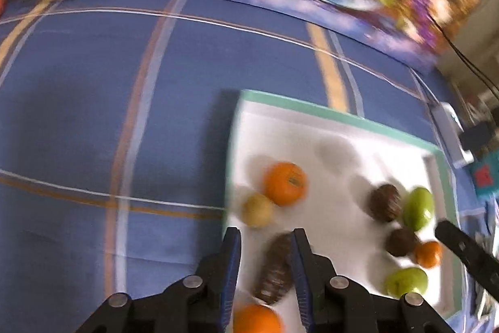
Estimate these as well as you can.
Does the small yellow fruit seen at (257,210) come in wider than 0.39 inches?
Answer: Yes.
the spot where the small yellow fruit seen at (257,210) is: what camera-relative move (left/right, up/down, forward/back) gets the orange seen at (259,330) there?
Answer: 0.0 inches left, then 2.9 inches up, then 1.6 inches forward.
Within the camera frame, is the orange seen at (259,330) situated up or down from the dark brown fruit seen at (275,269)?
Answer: Down.
